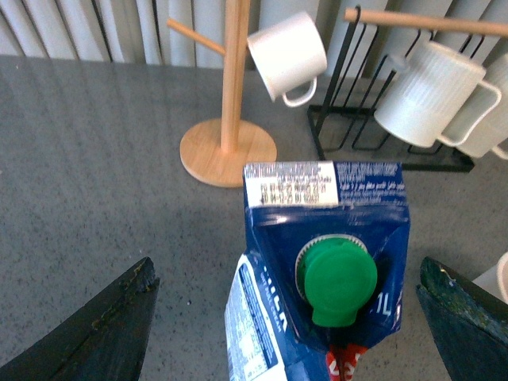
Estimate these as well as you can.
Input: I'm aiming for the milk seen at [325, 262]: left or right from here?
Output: Right
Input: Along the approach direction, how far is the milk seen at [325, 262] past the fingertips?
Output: 13mm
